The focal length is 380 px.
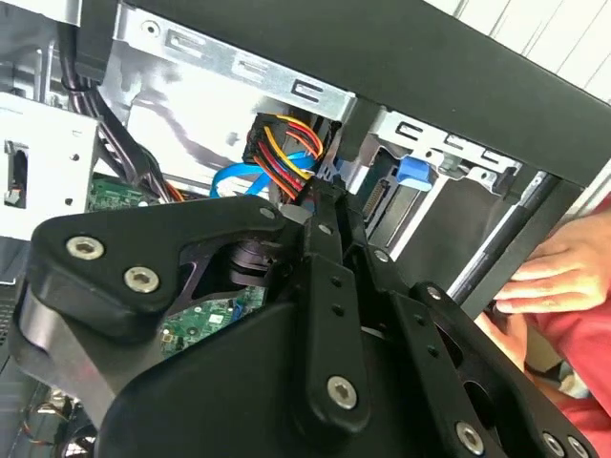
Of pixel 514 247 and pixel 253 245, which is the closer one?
pixel 253 245

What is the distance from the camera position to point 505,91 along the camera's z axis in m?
0.150

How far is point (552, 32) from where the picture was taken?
0.322 m

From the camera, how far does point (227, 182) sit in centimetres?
33.7

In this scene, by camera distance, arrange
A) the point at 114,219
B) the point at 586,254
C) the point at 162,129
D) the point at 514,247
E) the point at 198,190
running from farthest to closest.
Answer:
the point at 586,254 → the point at 198,190 → the point at 162,129 → the point at 514,247 → the point at 114,219

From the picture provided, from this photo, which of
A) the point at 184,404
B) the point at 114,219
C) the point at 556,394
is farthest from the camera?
the point at 556,394

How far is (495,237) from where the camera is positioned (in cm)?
20.3

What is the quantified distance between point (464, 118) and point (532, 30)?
0.795ft

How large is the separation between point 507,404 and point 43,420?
1.361 feet

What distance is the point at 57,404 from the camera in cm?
36.6

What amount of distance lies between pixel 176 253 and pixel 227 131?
25.1cm

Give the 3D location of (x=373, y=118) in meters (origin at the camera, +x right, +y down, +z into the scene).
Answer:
(0.028, -0.043, 0.150)

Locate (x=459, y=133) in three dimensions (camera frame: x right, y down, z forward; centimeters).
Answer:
(6.5, -3.9, 15.7)

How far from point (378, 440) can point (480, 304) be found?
0.182 metres

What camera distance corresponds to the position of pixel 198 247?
88 millimetres

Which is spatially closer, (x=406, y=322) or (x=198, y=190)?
(x=406, y=322)

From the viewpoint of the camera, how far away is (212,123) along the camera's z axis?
1.009 ft

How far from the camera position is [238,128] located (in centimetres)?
31.3

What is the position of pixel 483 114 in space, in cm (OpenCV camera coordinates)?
(7.4, -4.6, 15.4)

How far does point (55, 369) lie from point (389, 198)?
0.158 meters

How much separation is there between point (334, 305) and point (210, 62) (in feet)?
0.307

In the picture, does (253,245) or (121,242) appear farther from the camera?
(253,245)

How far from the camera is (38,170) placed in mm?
142
